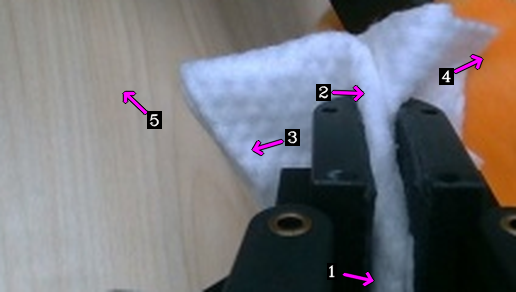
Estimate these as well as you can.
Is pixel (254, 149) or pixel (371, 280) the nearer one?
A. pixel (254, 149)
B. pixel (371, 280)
B.
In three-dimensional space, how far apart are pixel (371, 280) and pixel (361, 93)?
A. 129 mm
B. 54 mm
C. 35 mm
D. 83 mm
C.
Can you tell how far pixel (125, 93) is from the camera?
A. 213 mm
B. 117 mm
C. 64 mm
A.
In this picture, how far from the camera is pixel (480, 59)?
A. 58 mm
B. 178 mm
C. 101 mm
C.
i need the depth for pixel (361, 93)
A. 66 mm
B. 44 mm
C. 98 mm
C.
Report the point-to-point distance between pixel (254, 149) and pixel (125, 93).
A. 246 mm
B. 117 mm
B.
